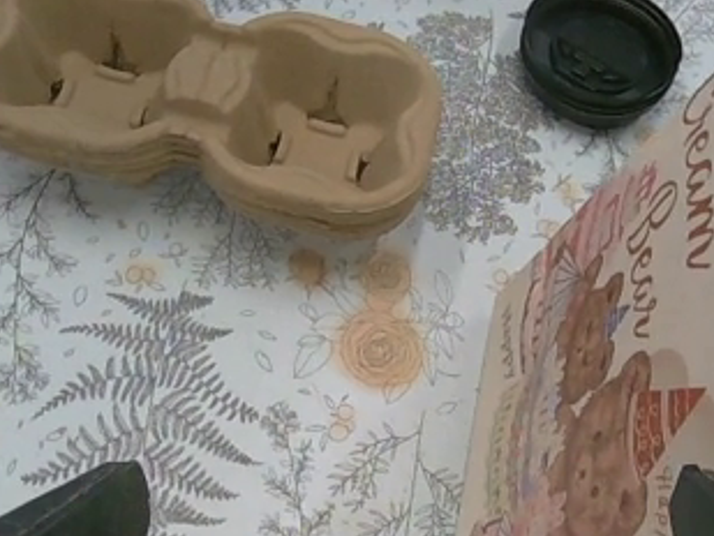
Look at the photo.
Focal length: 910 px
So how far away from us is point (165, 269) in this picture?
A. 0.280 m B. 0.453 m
B

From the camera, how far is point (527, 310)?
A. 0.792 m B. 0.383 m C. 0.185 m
B

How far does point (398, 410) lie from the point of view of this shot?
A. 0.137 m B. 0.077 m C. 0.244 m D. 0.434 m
D

